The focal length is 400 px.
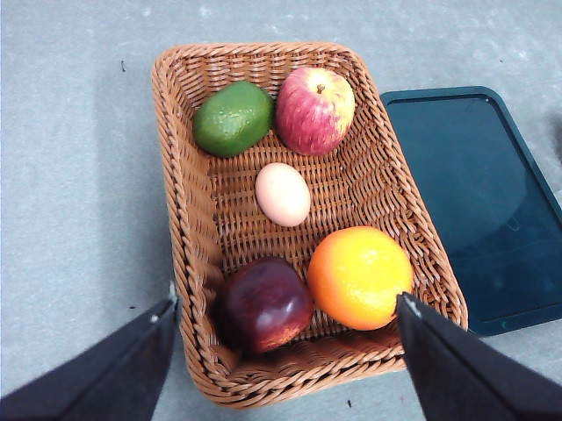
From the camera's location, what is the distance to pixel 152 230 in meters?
0.345

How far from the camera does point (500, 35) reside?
54.5 cm

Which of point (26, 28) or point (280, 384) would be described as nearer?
point (280, 384)

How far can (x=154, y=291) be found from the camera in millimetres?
323

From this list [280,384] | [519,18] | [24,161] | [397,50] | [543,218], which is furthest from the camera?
[519,18]

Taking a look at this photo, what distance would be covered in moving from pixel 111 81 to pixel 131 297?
0.750ft

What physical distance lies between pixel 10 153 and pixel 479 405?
1.339 feet

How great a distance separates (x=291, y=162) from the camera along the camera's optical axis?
1.273 feet

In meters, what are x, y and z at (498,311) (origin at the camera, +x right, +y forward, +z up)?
(0.185, 0.360, -0.092)

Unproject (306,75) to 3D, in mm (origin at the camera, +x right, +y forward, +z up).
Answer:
(13, 348, 117)

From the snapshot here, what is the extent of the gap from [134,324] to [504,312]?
1.154 ft

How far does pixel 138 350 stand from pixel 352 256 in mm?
208

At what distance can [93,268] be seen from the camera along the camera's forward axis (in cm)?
32.3

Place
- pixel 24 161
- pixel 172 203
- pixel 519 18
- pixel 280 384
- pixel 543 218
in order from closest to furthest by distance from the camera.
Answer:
pixel 280 384, pixel 172 203, pixel 24 161, pixel 543 218, pixel 519 18

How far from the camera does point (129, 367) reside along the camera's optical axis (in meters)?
0.092

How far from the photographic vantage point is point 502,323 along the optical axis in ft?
1.166

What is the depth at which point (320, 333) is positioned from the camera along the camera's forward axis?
0.320 metres

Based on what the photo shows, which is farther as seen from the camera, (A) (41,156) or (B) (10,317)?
(A) (41,156)

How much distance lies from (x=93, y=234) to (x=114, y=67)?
0.190m

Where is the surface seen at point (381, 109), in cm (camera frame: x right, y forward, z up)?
(8.2, 36.7, 9.3)

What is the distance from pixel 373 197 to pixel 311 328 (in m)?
0.127

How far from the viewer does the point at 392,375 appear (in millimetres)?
324

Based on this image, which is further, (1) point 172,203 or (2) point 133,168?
(2) point 133,168
